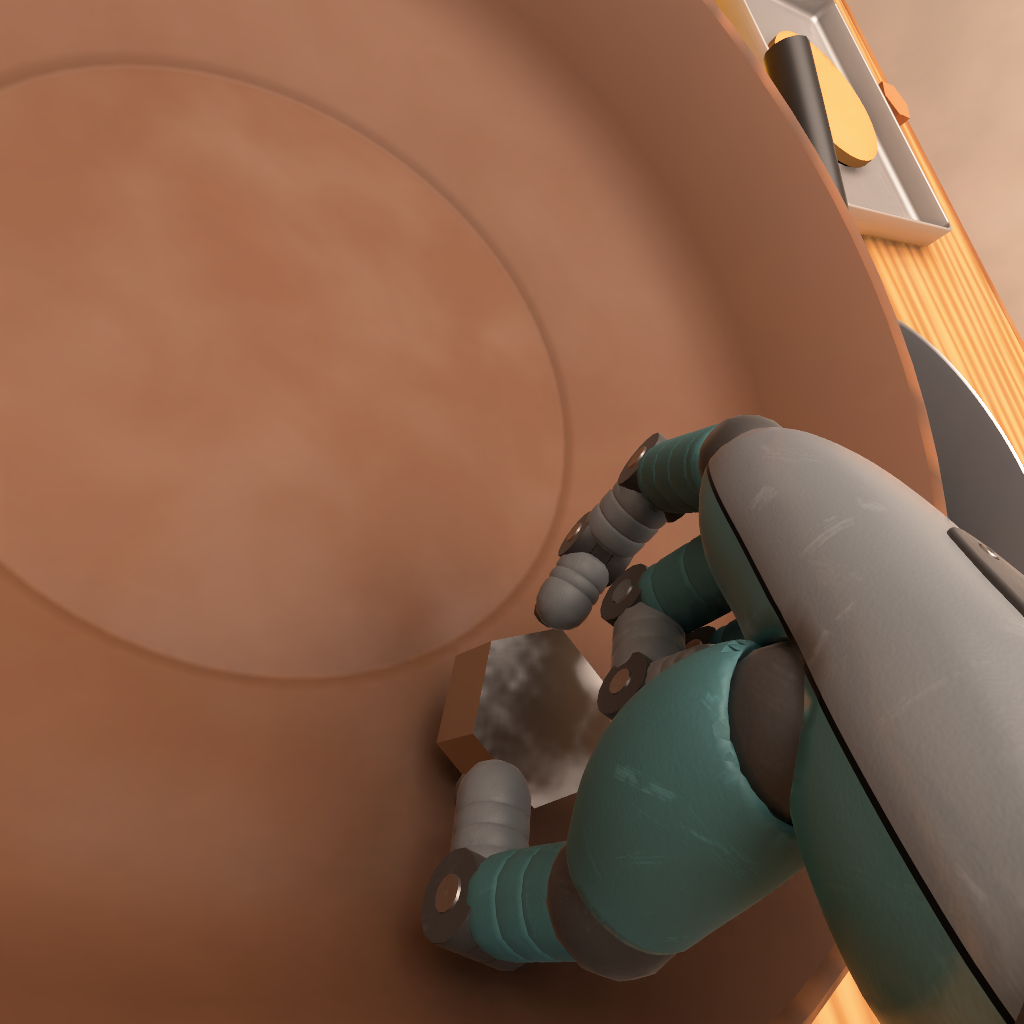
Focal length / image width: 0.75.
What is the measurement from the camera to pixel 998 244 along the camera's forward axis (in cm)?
275.6

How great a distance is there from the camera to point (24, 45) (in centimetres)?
21.5

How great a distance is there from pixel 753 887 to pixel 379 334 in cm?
20.1

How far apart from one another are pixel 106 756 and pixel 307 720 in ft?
0.15

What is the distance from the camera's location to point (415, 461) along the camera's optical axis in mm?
243

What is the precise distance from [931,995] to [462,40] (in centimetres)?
32.4

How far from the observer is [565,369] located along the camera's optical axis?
293mm

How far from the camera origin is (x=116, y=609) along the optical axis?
0.18 metres

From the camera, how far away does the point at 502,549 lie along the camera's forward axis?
24.9 cm

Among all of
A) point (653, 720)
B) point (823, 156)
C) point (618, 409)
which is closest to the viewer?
point (653, 720)

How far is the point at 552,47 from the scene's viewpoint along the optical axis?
0.994 ft

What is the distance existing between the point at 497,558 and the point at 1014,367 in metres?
0.54

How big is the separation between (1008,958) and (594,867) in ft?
0.18

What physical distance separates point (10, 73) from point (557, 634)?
0.692ft

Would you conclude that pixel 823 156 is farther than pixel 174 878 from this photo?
Yes

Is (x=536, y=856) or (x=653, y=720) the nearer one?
(x=653, y=720)

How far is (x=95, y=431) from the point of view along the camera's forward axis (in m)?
0.19

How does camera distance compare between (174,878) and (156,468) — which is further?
(156,468)

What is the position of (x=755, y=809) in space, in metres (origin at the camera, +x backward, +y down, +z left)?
(-0.092, 0.035, -0.029)

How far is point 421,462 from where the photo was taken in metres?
0.24

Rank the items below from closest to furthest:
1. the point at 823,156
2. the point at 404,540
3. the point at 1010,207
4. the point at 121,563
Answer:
1. the point at 121,563
2. the point at 404,540
3. the point at 823,156
4. the point at 1010,207

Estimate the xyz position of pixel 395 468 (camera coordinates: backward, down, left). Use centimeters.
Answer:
(-23.8, -1.3, 3.5)

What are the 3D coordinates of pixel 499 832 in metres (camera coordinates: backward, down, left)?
(-0.150, 0.062, 0.002)
